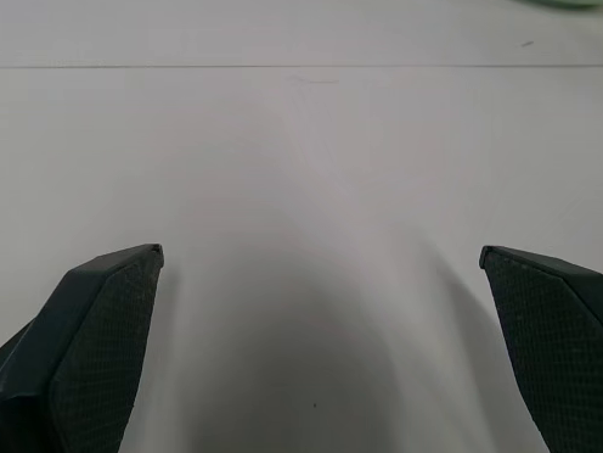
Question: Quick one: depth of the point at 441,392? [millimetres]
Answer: 114 mm, roughly.

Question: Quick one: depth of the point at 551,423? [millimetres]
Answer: 77 mm, roughly.

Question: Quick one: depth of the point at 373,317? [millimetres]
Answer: 125 mm, roughly.

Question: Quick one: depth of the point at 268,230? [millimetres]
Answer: 140 mm, roughly.

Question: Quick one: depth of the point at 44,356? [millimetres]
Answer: 60 mm, roughly.

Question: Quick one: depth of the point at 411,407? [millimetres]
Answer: 111 mm, roughly.

